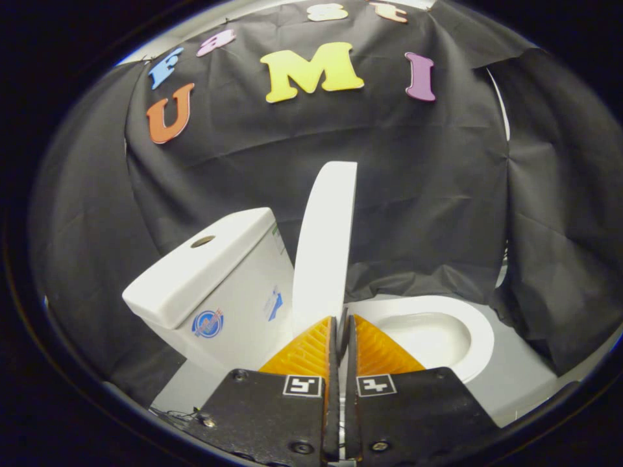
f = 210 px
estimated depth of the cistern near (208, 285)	9.2 in
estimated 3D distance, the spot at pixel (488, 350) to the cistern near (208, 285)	21.5 in
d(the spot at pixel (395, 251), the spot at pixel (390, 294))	12.0 in
